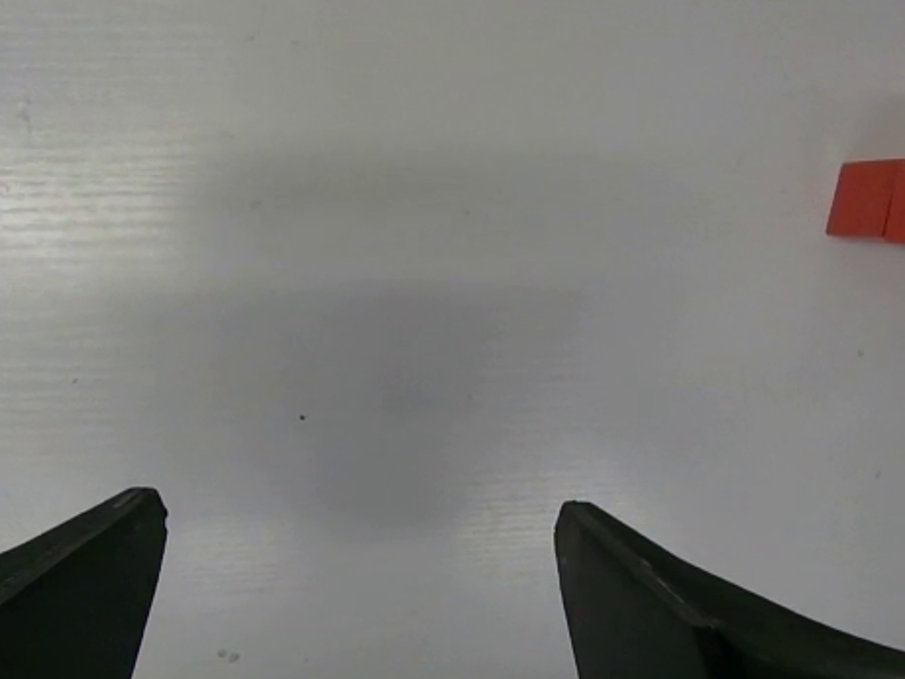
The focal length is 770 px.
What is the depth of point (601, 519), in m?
0.128
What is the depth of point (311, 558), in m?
0.310
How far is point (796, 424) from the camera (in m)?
0.345
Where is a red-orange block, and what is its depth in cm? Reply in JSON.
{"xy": [864, 183], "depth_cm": 30.6}
